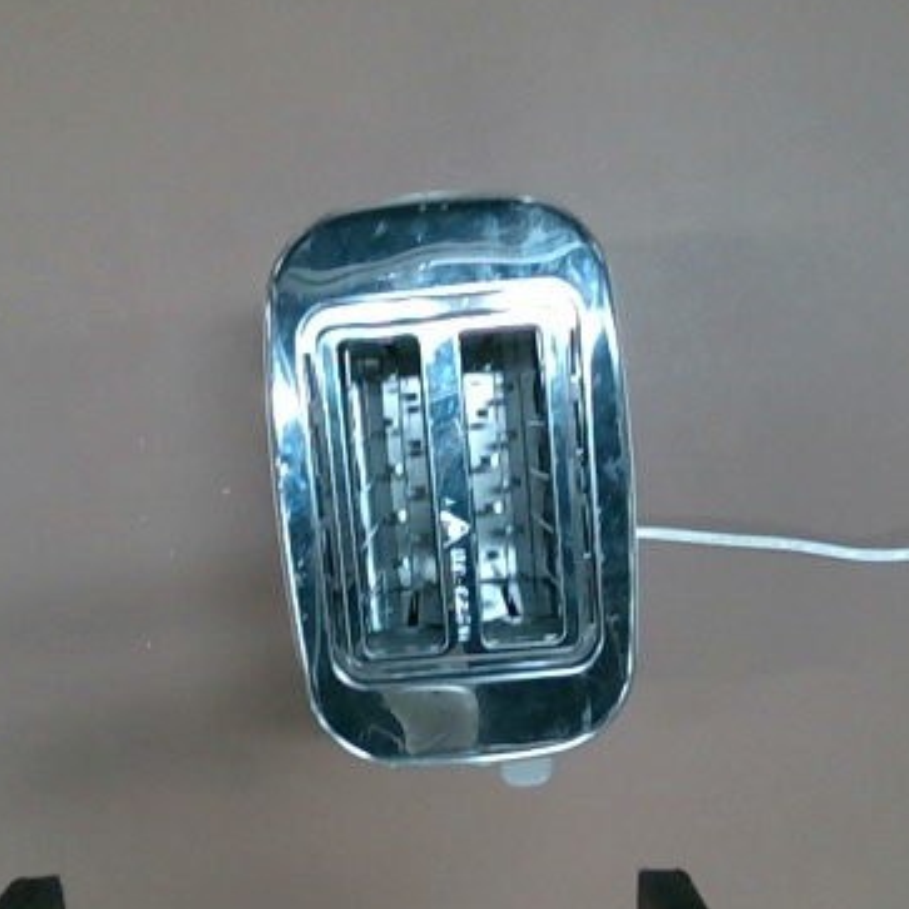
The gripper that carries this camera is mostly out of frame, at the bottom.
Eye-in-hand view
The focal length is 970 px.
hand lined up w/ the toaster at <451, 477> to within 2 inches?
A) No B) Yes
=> A) No
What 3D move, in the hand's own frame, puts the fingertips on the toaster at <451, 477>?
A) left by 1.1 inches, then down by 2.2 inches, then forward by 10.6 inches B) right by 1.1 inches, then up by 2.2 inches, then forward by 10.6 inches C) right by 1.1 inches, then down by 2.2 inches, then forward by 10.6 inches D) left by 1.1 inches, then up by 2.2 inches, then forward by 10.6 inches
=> B) right by 1.1 inches, then up by 2.2 inches, then forward by 10.6 inches
